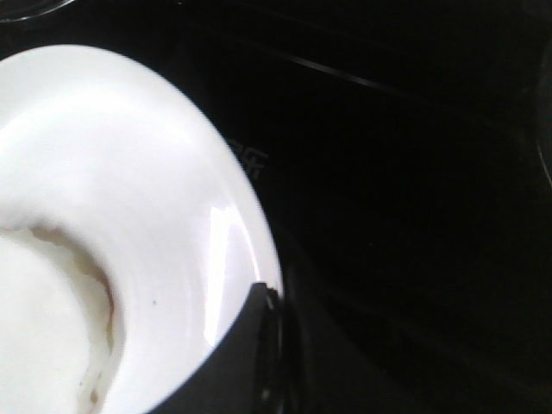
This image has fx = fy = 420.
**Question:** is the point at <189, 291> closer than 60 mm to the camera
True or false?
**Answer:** False.

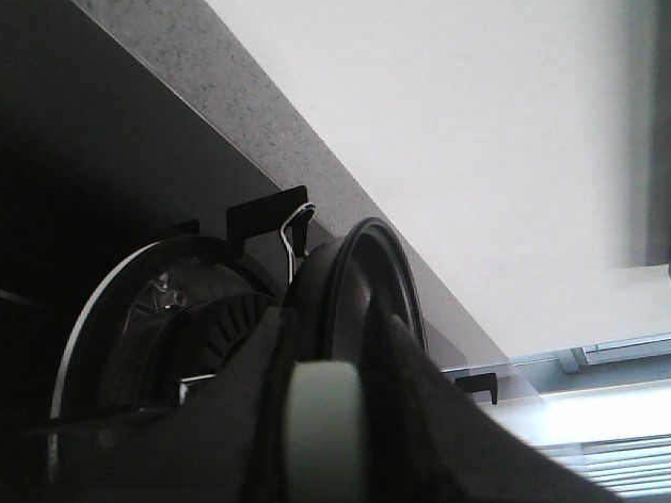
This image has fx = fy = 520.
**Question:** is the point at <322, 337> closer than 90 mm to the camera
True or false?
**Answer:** False.

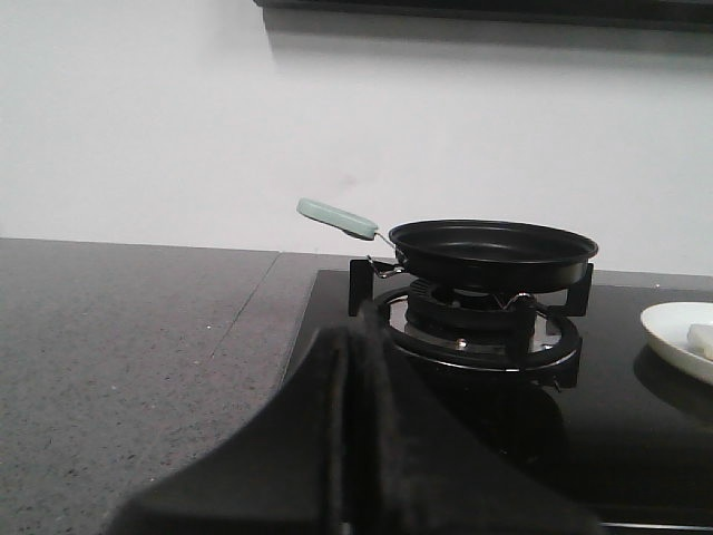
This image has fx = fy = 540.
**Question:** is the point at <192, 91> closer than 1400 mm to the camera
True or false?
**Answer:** True.

